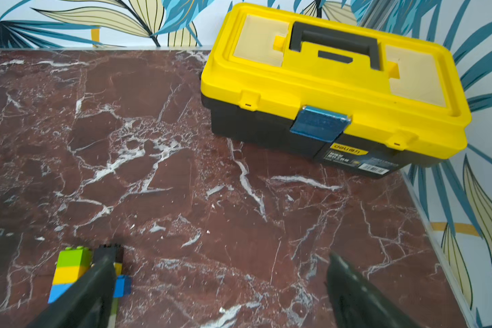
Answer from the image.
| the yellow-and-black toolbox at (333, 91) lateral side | Right |
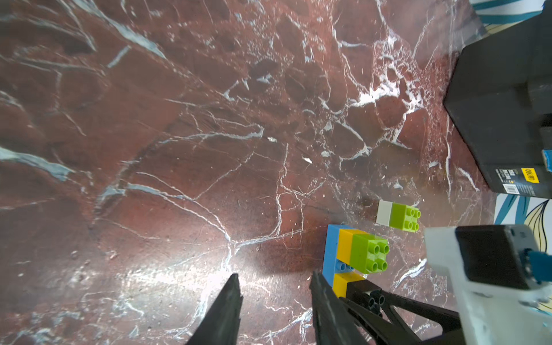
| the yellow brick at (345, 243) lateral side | Right |
